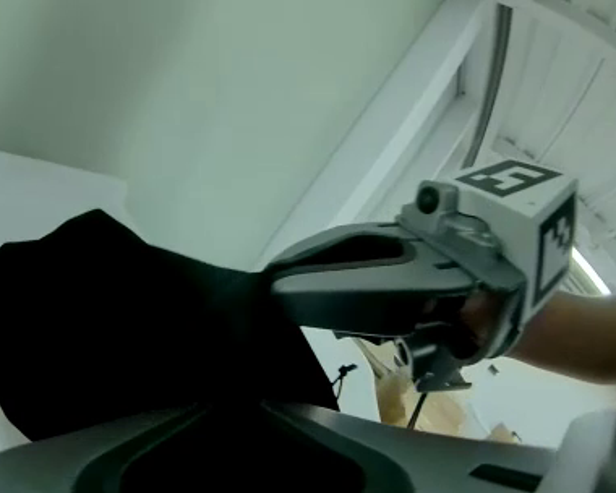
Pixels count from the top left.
By my estimate, the surface at (360,150) is 106 centimetres from the camera.
In the real scene, the surface at (122,138) and the surface at (456,242) are separated by 57 centimetres, point to point.
The surface at (250,208) has a depth from the camera of 89 centimetres.
The surface at (456,242) appears at a camera distance of 14 centimetres.
Relative to the camera, the surface at (122,138) sits at a depth of 40 centimetres.
Looking through the camera, the surface at (415,114) is about 105 centimetres away.
The camera's distance to the surface at (341,182) comes out to 107 centimetres.
